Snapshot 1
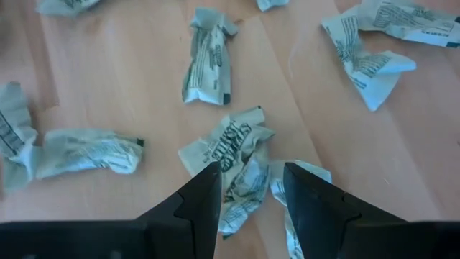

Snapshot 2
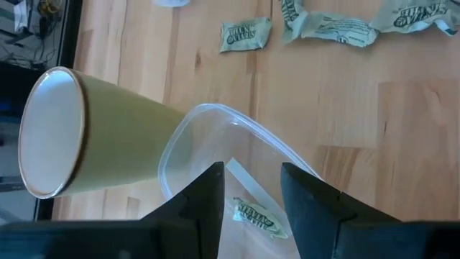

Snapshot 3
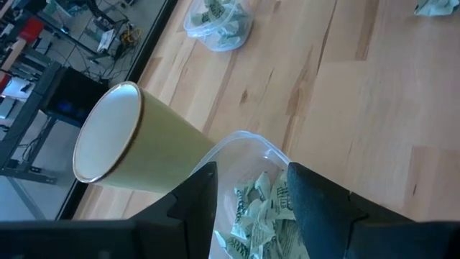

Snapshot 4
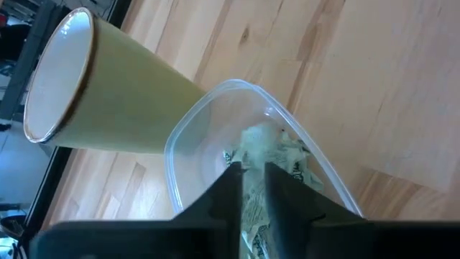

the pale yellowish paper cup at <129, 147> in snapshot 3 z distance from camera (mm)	174
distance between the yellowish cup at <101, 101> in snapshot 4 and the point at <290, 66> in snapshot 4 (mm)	139
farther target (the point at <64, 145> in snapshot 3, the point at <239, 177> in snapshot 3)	point at <64, 145> in snapshot 3
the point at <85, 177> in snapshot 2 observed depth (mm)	155
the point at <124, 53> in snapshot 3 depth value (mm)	2857
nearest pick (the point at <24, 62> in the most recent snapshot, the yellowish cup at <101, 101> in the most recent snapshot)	yellowish cup at <101, 101> in the most recent snapshot
